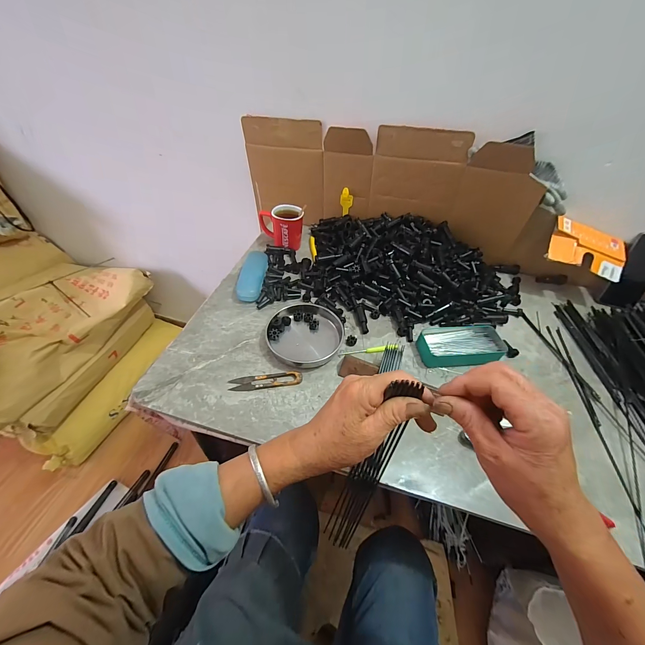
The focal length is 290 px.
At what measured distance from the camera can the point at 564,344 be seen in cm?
60.9

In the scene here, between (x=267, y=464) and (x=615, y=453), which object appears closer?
(x=267, y=464)

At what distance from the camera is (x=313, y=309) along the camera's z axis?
60.2 cm

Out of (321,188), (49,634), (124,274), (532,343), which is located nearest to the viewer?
(49,634)

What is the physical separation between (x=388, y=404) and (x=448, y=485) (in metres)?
0.239

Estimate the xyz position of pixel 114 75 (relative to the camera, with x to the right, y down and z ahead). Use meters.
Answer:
(-0.761, -0.906, 1.070)

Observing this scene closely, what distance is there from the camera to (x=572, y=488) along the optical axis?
199 millimetres

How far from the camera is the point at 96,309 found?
3.622ft

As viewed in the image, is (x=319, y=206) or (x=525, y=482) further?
(x=319, y=206)

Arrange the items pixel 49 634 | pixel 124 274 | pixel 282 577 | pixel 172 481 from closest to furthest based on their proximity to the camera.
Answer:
1. pixel 49 634
2. pixel 172 481
3. pixel 282 577
4. pixel 124 274

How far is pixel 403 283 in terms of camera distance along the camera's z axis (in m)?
0.653

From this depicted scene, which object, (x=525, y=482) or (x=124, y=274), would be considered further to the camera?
(x=124, y=274)

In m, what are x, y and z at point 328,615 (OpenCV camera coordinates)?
(0.019, 0.851, 0.846)

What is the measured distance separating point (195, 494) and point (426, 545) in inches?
43.00

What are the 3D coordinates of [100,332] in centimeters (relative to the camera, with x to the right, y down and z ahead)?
(-77.9, 3.5, 102.3)

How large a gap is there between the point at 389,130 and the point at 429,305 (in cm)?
38.7

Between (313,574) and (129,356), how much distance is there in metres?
1.081

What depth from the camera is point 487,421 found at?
22.3cm

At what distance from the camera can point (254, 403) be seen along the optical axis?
46.2 centimetres

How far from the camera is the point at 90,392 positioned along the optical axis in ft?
3.500

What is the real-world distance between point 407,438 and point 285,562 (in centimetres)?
28.2

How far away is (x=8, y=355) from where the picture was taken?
88.7cm

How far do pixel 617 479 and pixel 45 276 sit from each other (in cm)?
189.9
